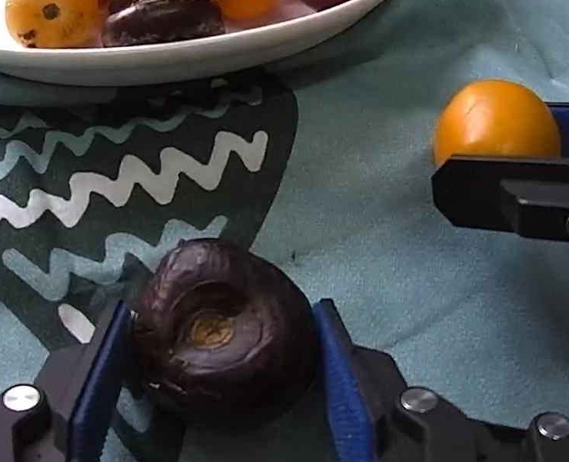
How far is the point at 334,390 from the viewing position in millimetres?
98

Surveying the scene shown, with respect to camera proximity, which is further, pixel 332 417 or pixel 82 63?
pixel 82 63

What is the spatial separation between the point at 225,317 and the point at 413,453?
2.14 inches

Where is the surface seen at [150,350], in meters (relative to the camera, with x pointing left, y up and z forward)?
(0.031, -0.028, 0.105)

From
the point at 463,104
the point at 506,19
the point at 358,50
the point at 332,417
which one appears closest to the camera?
the point at 332,417

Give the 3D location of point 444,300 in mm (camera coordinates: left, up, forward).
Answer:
(-49, -21, 137)

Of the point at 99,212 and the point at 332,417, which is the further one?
the point at 99,212

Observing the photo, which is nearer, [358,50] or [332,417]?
[332,417]

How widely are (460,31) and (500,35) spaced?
24 millimetres

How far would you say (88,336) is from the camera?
0.122m

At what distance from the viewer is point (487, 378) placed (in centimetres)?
12.4

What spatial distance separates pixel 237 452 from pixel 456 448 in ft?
0.196

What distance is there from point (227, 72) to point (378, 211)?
7.1cm

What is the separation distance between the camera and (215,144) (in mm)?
152

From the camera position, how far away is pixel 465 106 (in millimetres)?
118

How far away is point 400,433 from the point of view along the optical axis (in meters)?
0.077

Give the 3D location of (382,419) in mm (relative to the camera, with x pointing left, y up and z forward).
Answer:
(-18, -34, 79)

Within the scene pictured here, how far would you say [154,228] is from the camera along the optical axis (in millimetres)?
139

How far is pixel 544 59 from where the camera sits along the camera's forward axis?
0.209m

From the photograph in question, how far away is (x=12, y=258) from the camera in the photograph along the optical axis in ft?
0.403

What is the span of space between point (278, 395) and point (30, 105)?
137 mm

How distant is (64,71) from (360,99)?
0.356 feet

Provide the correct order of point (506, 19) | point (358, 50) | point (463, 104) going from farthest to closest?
1. point (506, 19)
2. point (358, 50)
3. point (463, 104)
